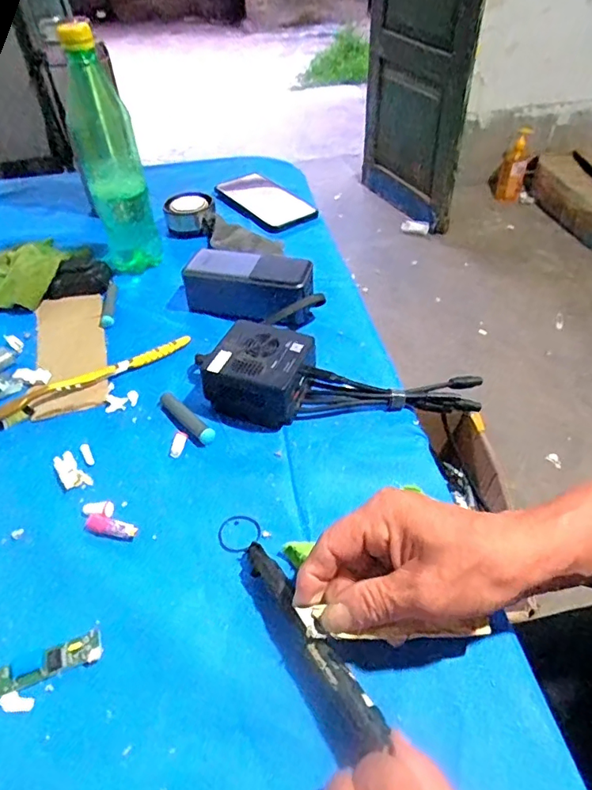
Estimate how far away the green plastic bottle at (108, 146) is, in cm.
56.7
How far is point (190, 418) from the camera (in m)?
0.43
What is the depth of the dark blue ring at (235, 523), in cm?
36.1
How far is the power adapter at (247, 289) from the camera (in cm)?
54.4
